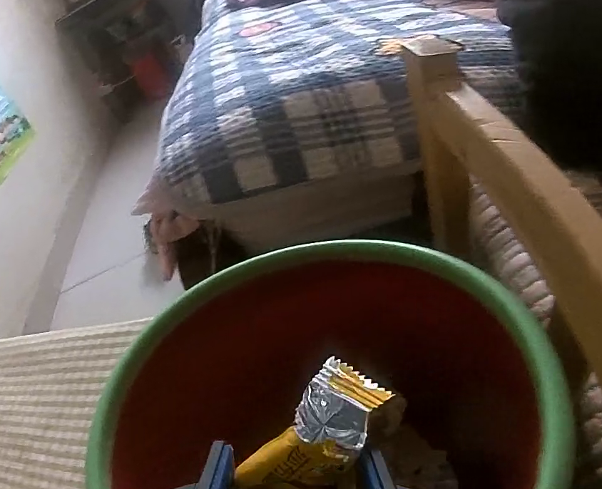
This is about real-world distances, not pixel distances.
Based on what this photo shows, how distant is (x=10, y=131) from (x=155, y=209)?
129.4 cm

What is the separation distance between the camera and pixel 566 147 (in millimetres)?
356

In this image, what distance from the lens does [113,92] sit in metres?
2.142

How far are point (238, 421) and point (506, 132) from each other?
266mm

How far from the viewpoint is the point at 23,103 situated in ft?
4.566

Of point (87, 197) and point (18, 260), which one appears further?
point (87, 197)

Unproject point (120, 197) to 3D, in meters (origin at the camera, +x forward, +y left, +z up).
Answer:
(1.546, 0.663, 0.199)

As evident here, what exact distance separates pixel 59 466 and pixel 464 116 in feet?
1.167

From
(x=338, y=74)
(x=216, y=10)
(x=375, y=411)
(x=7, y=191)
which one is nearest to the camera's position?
(x=375, y=411)

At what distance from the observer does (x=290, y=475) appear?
105mm

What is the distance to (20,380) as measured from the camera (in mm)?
330

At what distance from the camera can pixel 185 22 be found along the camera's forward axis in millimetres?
2167

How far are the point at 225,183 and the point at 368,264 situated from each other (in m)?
0.176

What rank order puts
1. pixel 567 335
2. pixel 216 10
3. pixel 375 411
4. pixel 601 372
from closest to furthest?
pixel 375 411, pixel 601 372, pixel 567 335, pixel 216 10

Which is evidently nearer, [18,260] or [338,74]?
[338,74]

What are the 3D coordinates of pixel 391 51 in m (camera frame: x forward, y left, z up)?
(0.435, -0.095, 0.212)

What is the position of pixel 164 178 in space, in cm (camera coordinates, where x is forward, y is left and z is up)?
(39.8, 12.6, 6.6)

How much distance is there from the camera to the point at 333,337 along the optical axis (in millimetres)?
313

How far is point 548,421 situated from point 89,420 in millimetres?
287

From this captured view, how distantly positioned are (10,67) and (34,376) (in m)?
1.609

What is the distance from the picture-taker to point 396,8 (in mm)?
627

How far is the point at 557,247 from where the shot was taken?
0.174 metres

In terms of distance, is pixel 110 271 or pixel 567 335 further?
pixel 110 271
